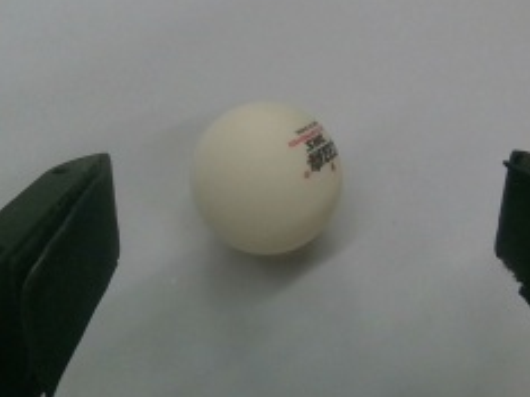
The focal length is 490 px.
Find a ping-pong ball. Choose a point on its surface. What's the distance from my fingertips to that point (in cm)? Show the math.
Where the fingertips would meet: pixel (301, 181), depth ≈ 11.4 cm
Ping-pong ball: pixel (267, 170), depth ≈ 11.3 cm
Forward = object depth - fingertip depth = 11.3 - 11.4 = -0.1 cm
Right of the fingertips ≈ -0.8 cm
Down from the fingertips ≈ -0.3 cm
Straight-line distance = √(forward² + right² + down²) = √((-0.1)² + (-0.8)² + (-0.3)²) = 0.9 cm
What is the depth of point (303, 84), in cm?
17.2
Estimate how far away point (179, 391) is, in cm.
12.1
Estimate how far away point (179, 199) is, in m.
0.147
